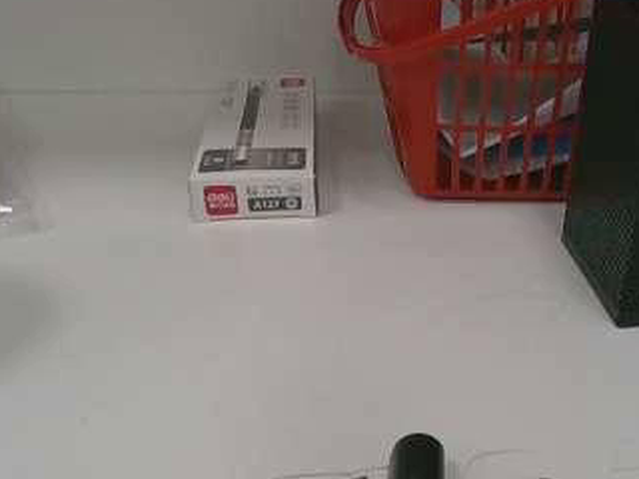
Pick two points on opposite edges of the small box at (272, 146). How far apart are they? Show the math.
Actual size ≈ 5.7 cm
Endpoints: (197, 149), (315, 145)
Size in pixels = √((315 - 197)² + (149 - 145)²) = 118 px
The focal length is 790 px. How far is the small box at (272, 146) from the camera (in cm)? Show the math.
Depth = focal length × actual size / size in pixels = 790 × 5.7 / 118 = 38.2 cm
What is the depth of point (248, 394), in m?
0.267
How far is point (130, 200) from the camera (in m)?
0.385
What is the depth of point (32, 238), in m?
0.354
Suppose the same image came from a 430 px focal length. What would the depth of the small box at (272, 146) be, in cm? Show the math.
Depth = focal length × actual size / size in pixels = 430 × 5.7 / 118 = 20.8 cm
